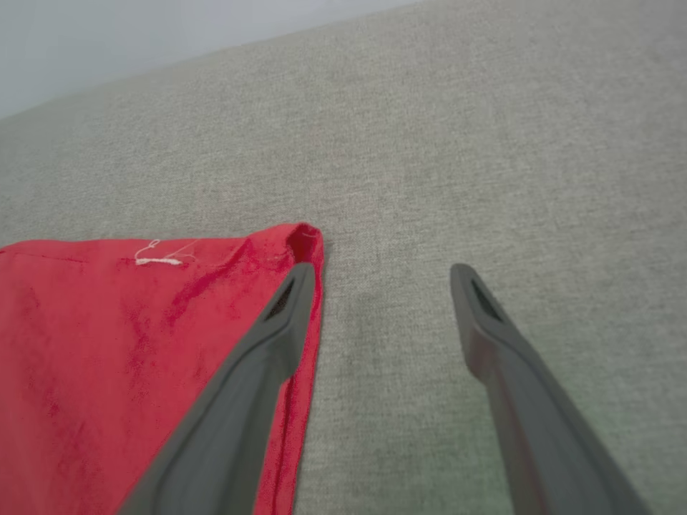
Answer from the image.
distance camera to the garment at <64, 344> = 175mm
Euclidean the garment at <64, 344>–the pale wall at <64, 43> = 506mm
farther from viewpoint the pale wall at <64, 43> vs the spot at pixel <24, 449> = The pale wall at <64, 43>
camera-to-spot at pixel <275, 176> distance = 195mm
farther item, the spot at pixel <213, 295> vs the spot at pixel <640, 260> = The spot at pixel <213, 295>
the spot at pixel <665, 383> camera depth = 105mm
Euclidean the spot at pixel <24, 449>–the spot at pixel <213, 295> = 102mm
